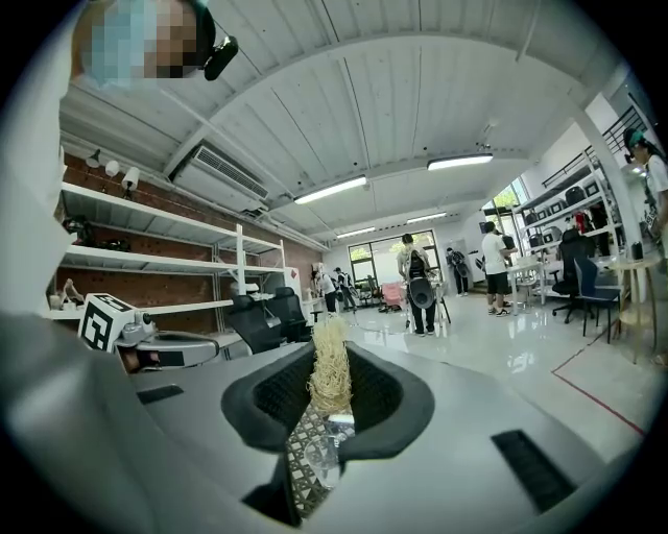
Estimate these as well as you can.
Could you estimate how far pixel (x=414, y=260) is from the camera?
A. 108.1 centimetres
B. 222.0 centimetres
B
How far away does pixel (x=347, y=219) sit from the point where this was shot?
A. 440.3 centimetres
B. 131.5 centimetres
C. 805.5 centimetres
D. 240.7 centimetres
A
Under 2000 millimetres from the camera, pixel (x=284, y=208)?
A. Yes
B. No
B
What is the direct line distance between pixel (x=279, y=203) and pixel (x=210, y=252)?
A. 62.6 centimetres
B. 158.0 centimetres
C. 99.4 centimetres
B
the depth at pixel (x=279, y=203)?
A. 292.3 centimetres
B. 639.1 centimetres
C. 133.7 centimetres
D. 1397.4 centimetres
A
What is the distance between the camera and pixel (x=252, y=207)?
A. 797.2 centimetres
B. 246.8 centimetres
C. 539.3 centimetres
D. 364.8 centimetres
B
